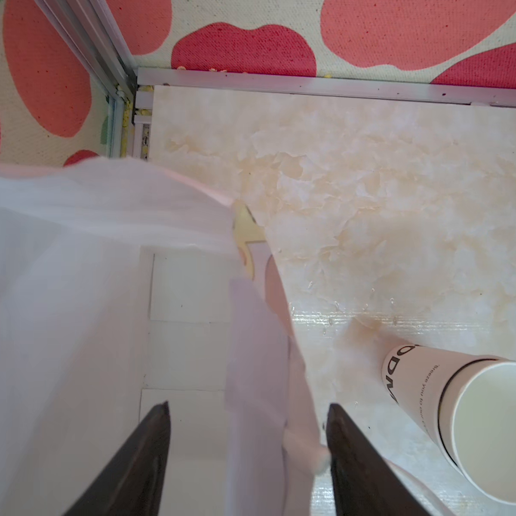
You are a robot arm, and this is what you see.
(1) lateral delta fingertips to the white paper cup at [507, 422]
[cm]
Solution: Just about 21.0 centimeters right.
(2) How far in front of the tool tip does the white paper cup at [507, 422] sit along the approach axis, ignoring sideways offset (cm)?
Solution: About 8.8 centimeters along the axis.
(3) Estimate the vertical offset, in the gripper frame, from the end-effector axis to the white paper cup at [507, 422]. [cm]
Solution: Shift 13.2 centimeters down.
